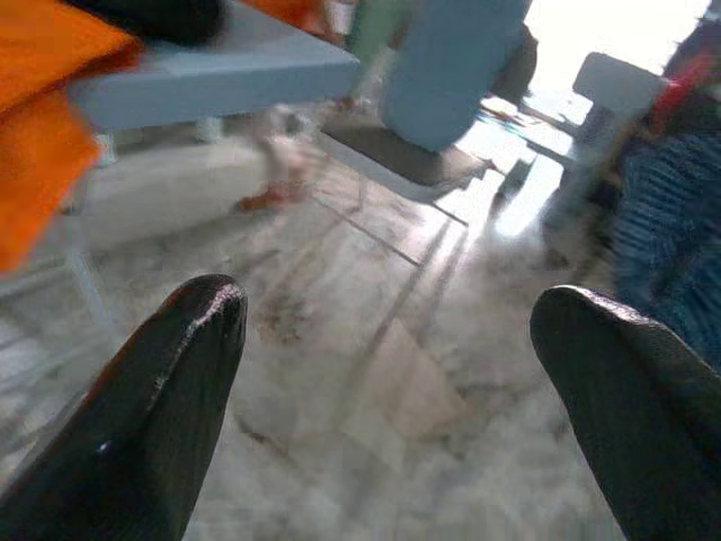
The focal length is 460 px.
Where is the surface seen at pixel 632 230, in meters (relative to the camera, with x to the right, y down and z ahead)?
(0.485, -0.073, 0.830)

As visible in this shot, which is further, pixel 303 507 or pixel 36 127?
pixel 303 507

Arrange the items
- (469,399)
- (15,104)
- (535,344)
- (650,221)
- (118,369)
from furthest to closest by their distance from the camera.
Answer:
1. (469,399)
2. (650,221)
3. (15,104)
4. (535,344)
5. (118,369)

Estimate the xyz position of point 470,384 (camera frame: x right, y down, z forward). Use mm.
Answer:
(253, 275, 1103)

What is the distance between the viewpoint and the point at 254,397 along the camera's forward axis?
3.064 ft

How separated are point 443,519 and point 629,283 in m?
0.553

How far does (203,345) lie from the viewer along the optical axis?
0.075 meters

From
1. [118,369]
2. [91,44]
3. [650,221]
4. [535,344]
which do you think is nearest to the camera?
[118,369]

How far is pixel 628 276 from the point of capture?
2.697 feet

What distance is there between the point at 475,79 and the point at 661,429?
1.139 meters

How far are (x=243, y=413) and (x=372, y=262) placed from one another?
604 mm

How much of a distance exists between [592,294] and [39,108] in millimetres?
314

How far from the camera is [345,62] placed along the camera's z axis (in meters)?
0.514

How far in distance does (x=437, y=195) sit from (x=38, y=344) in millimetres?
873

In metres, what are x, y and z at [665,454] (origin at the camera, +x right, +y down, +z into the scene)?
(0.042, 0.026, 0.064)

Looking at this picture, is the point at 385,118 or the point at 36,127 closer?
the point at 36,127

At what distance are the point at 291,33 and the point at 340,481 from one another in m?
0.753

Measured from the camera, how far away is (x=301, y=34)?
559mm

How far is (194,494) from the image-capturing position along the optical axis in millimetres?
77

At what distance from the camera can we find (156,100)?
0.351 meters

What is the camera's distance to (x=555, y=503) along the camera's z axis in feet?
3.048

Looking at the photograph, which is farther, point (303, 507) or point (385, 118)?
point (385, 118)

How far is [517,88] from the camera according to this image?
111.4 cm
